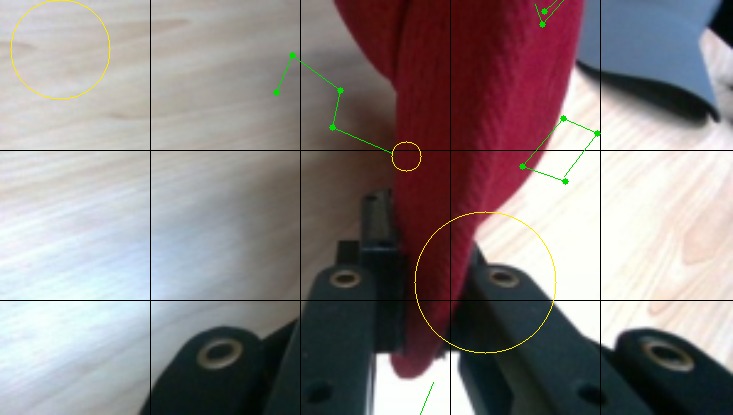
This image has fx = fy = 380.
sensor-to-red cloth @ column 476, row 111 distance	6.1 centimeters
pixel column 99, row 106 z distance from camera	16.8 centimeters
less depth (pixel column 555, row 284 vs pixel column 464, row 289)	pixel column 464, row 289
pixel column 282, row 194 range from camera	17.6 centimeters
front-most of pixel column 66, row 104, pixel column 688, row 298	pixel column 66, row 104
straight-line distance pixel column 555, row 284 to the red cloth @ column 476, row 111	17.3 centimeters
